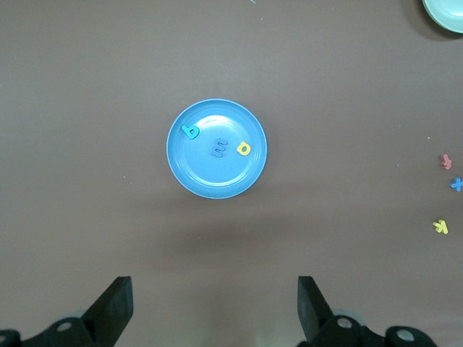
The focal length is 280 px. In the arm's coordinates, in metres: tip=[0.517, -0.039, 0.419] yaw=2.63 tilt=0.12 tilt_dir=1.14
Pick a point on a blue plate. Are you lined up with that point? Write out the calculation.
Blue plate: pixel (215, 139)
Going straight down, the gripper lands at: (226, 164)
Gap right in the picture ≈ -0.021 m
Gap up in the picture ≈ 0.052 m
Picture right, in the arm's axes = (cos(yaw), sin(yaw)) = (cos(2.63), sin(2.63)) = (-0.872, 0.490)
Picture up, in the arm's axes = (-sin(yaw), cos(yaw)) = (-0.490, -0.872)
Move = gap right × picture right + gap up × picture up = -0.021 × (-0.872, 0.490) + 0.052 × (-0.490, -0.872) = (-0.007, -0.056) m
Goal = tip + move = (0.517, -0.039) + (-0.007, -0.056) = (0.510, -0.095) m
Length of the move = √((-0.007)² + (-0.056)²) = 0.056 m
Lined up (within 0.02 m)? 0.056 ≥ 0.02, so no
